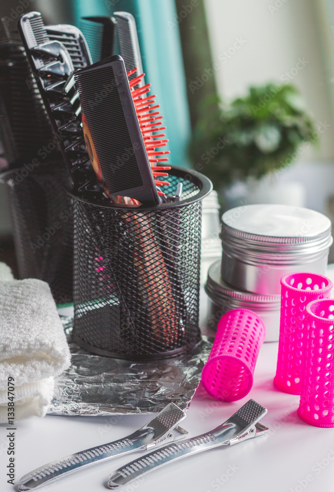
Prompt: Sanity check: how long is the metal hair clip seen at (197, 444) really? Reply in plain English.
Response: 9 centimeters, roughly.

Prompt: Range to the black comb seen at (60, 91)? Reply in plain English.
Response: Maybe 44 centimeters.

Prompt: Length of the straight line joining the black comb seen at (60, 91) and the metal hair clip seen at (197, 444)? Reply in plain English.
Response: The distance is about 22 centimeters.

